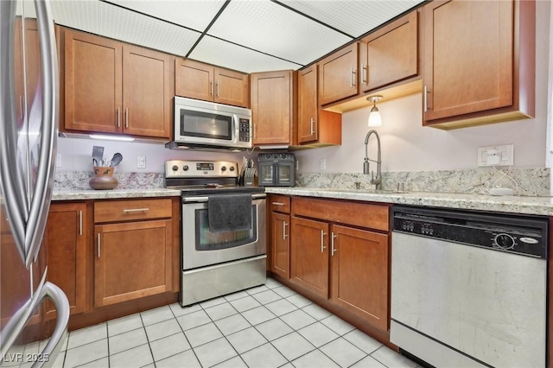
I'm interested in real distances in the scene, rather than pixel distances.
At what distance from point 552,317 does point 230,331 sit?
160cm

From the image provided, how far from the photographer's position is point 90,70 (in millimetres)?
2016

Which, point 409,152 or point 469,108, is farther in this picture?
point 409,152

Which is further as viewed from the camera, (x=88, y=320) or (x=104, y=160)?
(x=104, y=160)

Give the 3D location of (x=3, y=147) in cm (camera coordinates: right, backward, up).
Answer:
(-47, -45, 6)

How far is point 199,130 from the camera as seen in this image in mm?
2445

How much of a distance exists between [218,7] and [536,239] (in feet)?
6.84

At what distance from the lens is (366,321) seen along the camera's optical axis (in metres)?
1.68

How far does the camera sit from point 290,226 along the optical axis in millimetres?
2295

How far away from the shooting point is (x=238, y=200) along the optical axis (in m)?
2.26

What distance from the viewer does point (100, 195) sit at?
1763 mm

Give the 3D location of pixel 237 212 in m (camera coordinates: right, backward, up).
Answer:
(-0.34, -2.25, -0.25)

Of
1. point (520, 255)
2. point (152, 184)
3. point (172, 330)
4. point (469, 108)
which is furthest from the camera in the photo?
point (152, 184)

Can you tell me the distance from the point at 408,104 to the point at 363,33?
66 centimetres

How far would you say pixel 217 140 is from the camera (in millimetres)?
2547

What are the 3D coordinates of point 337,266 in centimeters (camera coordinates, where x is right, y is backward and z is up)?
(43, -184, -58)

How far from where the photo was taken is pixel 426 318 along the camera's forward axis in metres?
1.34

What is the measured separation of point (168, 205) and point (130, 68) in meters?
1.18

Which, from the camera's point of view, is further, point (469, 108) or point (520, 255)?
point (469, 108)

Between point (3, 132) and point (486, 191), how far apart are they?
213 centimetres

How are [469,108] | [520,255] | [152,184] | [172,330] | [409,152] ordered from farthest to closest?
[152,184] > [409,152] > [172,330] > [469,108] > [520,255]

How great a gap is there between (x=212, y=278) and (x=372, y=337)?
127cm

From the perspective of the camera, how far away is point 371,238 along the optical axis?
1607 mm
